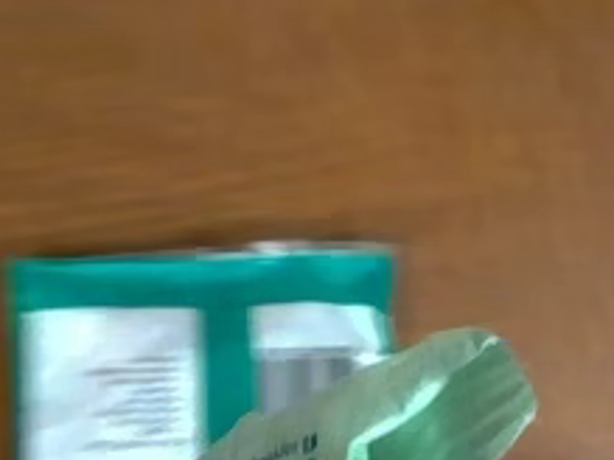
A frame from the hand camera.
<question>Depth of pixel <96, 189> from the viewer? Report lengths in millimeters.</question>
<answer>348 millimeters</answer>
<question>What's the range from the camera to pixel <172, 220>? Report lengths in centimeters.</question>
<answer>35.1 centimeters</answer>
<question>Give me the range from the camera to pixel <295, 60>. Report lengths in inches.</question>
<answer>14.4 inches</answer>
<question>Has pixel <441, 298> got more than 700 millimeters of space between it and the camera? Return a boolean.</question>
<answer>false</answer>
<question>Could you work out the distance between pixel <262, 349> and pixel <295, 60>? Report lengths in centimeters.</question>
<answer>11.7 centimeters</answer>
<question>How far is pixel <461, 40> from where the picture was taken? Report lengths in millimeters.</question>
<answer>376 millimeters</answer>
